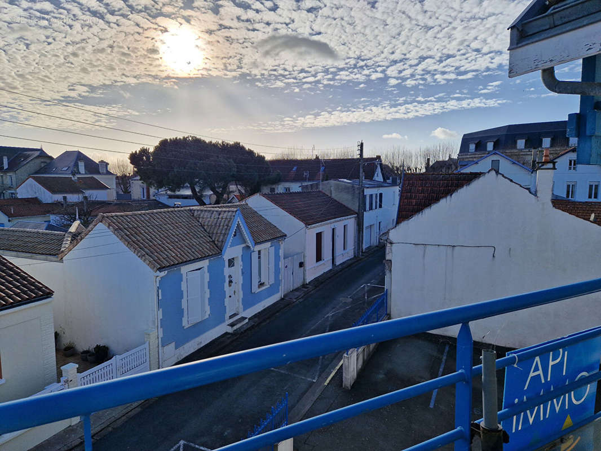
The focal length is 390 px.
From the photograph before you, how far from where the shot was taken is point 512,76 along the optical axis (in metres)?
2.82

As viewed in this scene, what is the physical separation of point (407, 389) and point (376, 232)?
31015mm

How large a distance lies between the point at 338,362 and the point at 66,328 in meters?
8.84

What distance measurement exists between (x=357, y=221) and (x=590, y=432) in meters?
25.1

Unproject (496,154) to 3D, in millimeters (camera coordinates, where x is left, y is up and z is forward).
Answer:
(-15818, 5742, 31391)

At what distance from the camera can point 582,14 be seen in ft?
8.04

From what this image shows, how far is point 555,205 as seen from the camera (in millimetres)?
14070

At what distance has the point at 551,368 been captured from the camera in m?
1.96

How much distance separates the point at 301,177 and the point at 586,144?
4065 cm

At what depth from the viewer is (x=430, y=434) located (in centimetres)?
805

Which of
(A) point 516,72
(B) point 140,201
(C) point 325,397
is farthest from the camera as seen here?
(B) point 140,201

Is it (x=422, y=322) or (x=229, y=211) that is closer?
(x=422, y=322)

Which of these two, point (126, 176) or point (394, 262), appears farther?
point (126, 176)

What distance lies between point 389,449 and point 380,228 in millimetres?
26412

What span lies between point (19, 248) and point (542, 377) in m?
16.1

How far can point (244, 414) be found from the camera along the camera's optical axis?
9.38 m

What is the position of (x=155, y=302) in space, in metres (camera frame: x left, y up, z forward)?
(4.12, -2.19, 11.07)

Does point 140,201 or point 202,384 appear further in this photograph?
point 140,201

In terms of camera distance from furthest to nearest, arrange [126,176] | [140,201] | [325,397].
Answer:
1. [126,176]
2. [140,201]
3. [325,397]

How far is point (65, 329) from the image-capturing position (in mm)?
12703

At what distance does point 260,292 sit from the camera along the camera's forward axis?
650 inches

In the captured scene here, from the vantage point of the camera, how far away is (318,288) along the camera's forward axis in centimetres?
2014

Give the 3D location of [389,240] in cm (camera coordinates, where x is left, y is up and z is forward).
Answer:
(-317, -53, 1381)
